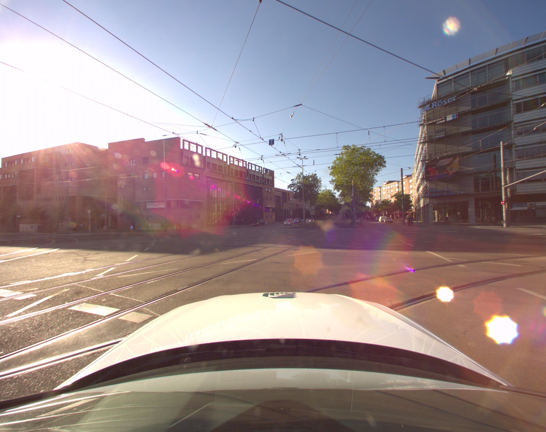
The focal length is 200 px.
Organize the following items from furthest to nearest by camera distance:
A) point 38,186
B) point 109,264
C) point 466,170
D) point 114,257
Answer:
1. point 38,186
2. point 466,170
3. point 114,257
4. point 109,264

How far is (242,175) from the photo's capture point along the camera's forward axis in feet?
209

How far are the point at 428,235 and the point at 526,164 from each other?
86.8 ft

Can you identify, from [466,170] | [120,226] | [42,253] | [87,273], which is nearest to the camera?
[87,273]

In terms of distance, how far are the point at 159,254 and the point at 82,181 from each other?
193ft

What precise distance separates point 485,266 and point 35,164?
87.5 meters

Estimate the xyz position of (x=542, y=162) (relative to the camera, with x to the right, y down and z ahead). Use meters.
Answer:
(35.49, -6.91, 27.26)

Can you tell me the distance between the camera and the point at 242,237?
18.9m

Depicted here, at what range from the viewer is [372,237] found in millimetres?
16224

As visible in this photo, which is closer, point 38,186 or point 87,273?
point 87,273

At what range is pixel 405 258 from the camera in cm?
753

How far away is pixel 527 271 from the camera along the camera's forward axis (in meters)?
5.53

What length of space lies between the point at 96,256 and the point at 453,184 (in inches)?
1806

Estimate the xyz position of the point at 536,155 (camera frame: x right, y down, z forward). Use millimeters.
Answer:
(35051, -7830, 27609)

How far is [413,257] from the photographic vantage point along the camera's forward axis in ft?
25.6

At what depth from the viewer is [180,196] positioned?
4540 centimetres

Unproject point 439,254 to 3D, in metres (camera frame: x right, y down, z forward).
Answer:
(6.51, 1.56, 8.18)

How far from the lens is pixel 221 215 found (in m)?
53.7

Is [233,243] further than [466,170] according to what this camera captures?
No

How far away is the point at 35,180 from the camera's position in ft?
180

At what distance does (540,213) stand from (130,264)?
47655mm

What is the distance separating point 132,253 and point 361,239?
47.6 feet

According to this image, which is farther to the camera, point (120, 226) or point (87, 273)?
point (120, 226)
